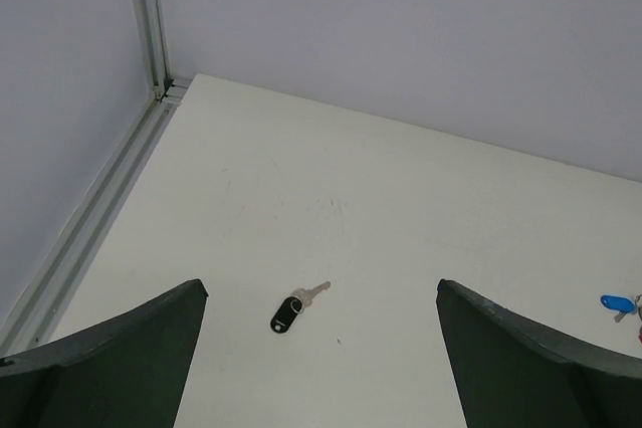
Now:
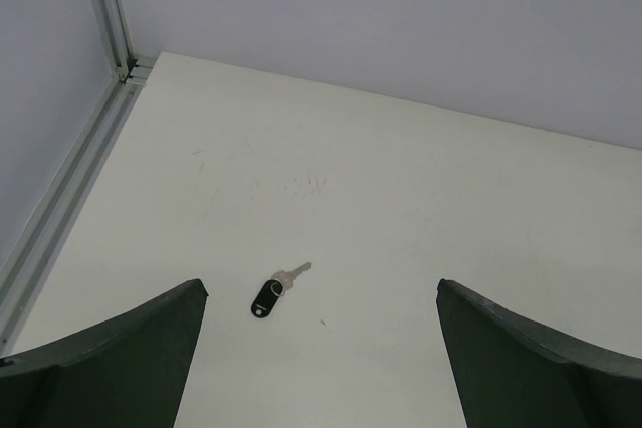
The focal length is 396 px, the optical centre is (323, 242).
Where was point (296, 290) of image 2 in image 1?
[315, 308]
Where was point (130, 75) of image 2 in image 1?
[166, 94]
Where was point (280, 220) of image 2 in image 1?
[302, 239]
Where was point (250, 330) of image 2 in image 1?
[268, 344]
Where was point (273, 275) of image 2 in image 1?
[293, 292]
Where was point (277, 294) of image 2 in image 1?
[296, 311]
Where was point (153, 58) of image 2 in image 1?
[188, 79]
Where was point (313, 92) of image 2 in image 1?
[339, 117]
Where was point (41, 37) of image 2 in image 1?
[91, 58]
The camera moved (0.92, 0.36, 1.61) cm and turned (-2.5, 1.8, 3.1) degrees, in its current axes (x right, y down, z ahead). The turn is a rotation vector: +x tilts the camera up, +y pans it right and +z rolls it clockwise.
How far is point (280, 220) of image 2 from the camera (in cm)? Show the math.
Match in image 1: (302, 239)
Lens distortion: small
With the camera's turn undone = (302, 239) rotated by (2.5, -1.8, -3.1) degrees = (289, 223)
Parallax in x = 289 - 280 = 9 px, too small to triangulate
Depth ≈ 49.8 cm
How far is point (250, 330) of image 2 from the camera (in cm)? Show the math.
Match in image 1: (268, 344)
Lens distortion: small
With the camera's turn undone = (268, 344) rotated by (2.5, -1.8, -3.1) degrees = (261, 329)
Parallax in x = 261 - 250 = 11 px
Pixels from centre = 261 - 323 = -62 px
Depth = (focal length · move right - pixels from centre · move ahead) / parallax = (396 · 0.92 - (-62) · 1.61) / 11 = (364.32 - (-99.82)) / 11 = 464.14 / 11 = 42.2 cm
